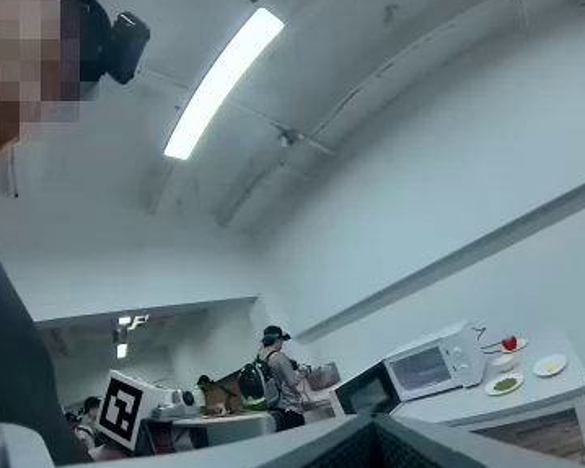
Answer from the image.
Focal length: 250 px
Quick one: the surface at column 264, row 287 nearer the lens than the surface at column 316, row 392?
no
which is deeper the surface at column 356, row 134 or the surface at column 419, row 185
the surface at column 356, row 134
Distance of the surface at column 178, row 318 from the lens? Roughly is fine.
6.0 m
